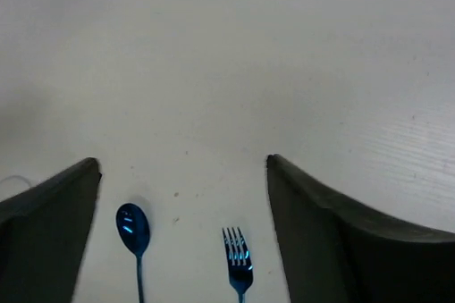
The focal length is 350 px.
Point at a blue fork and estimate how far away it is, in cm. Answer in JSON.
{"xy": [240, 263], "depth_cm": 32.8}
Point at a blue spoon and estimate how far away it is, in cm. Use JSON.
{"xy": [132, 224], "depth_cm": 36.9}
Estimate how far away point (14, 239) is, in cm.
8.0
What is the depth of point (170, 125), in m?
0.416
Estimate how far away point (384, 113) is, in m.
0.318
